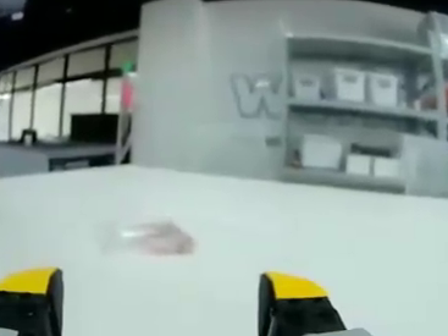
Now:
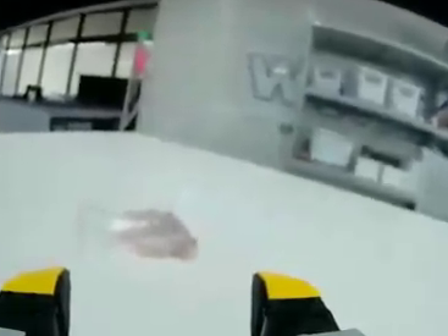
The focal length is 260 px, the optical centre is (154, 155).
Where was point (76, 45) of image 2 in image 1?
[63, 85]
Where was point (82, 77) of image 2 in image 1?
[73, 116]
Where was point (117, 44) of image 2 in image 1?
[103, 80]
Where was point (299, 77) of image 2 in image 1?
[280, 89]
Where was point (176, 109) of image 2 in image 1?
[167, 137]
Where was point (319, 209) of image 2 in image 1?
[303, 208]
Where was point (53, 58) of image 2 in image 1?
[42, 99]
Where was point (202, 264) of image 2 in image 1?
[196, 258]
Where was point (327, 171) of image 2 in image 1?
[320, 174]
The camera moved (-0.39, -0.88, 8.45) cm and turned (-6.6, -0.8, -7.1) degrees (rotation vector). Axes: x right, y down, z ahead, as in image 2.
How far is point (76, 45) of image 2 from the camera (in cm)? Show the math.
Match in image 1: (63, 85)
Lens distortion: too large to triangulate
Estimated depth: about 416.9 cm
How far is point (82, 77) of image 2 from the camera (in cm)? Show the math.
Match in image 1: (73, 116)
Lens distortion: too large to triangulate
Estimated depth: about 396.1 cm
